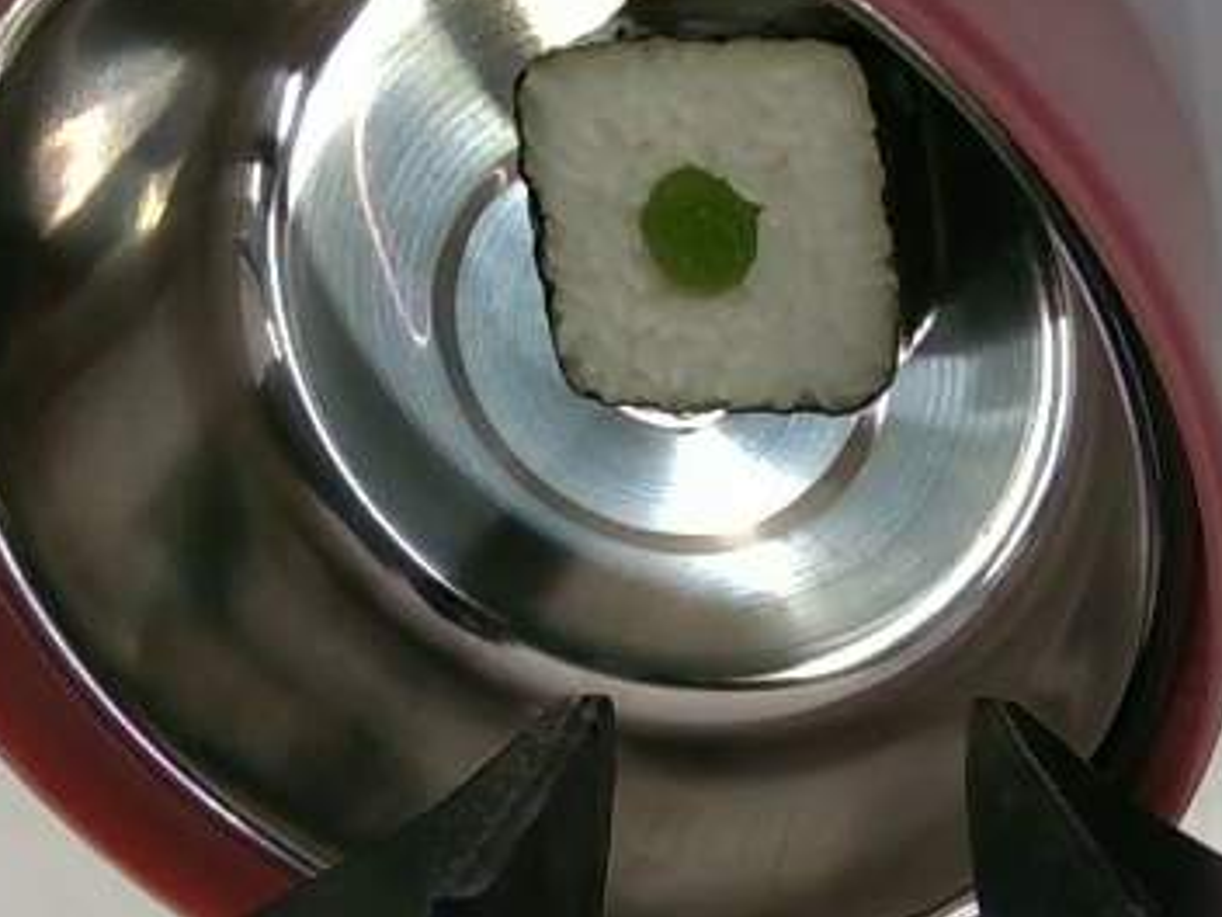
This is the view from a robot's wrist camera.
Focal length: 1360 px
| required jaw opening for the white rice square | 3.9 centimeters |
